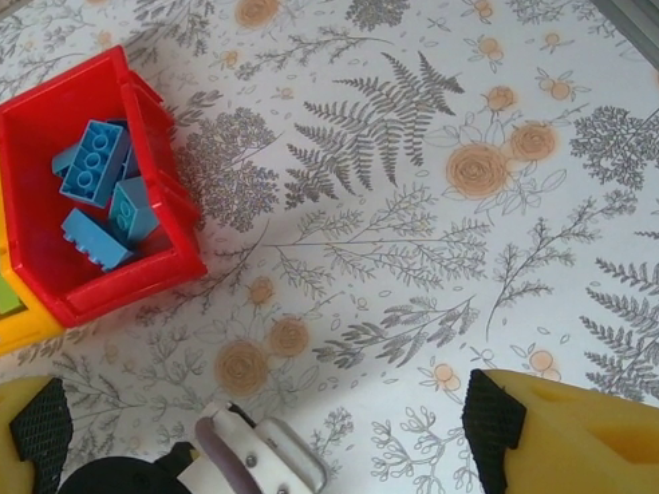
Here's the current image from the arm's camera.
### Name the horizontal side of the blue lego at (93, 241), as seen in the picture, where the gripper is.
right

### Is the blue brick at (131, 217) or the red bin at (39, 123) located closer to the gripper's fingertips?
blue brick

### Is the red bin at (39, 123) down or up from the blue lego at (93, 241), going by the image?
up

